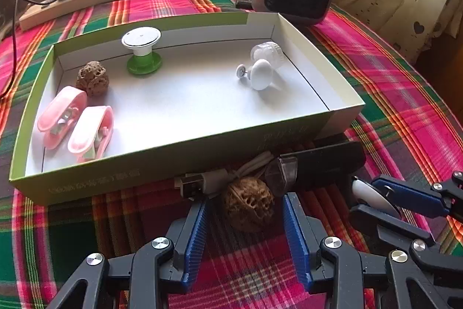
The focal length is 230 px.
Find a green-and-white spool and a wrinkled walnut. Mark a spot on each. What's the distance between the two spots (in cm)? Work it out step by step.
Green-and-white spool: pixel (142, 52), depth ≈ 16.7 cm
Wrinkled walnut: pixel (249, 204), depth ≈ 10.7 cm
Offset across the image ≈ 13.7 cm
Depth offset = 16.7 − 10.7 = 6.0 cm
Straight-line distance = √(offset across the image² + depth offset²) = √(13.7² + 6.0²) = 15.0 cm
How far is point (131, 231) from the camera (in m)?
0.109
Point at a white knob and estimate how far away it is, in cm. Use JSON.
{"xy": [260, 72], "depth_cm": 17.6}
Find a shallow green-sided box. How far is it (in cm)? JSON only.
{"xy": [171, 157], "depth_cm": 11.2}
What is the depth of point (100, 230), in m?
0.104
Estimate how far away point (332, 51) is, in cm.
27.1
